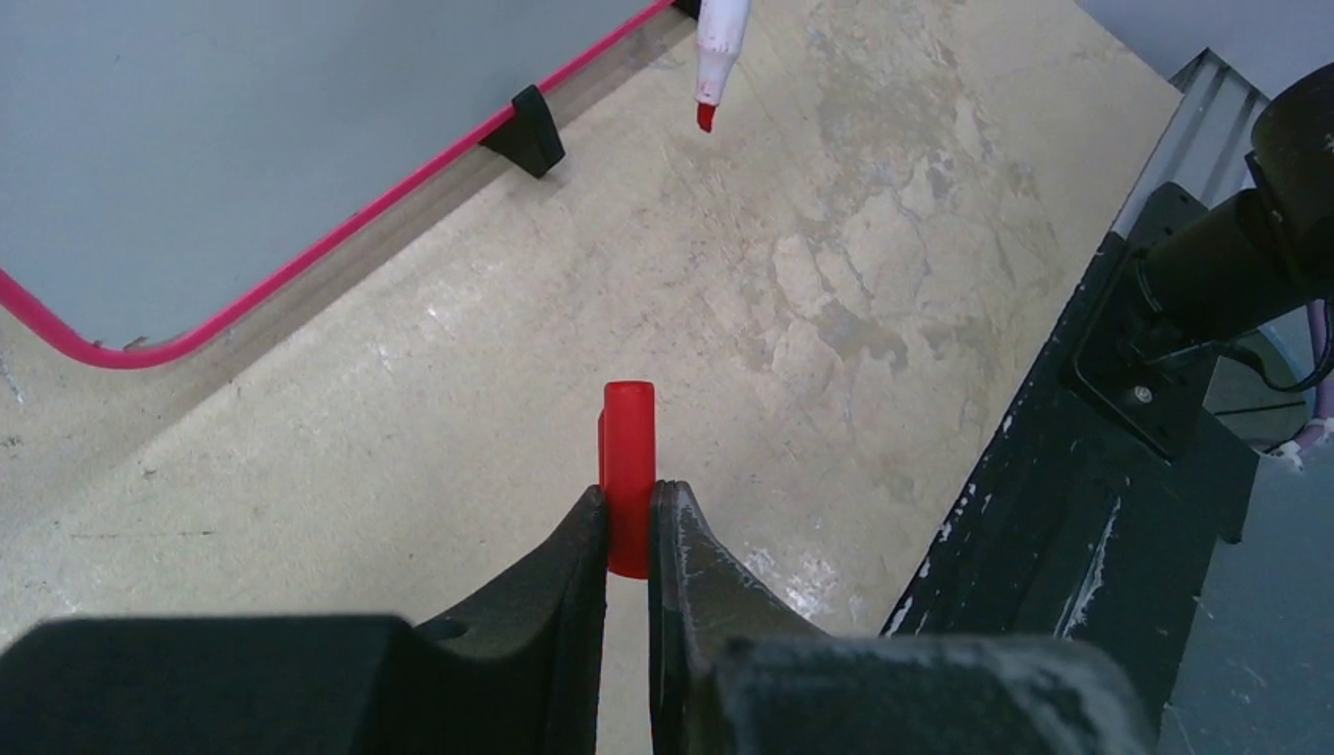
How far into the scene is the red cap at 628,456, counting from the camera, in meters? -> 0.141 m.
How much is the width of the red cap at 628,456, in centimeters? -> 1.2 cm.
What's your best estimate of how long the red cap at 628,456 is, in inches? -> 1.6 in.
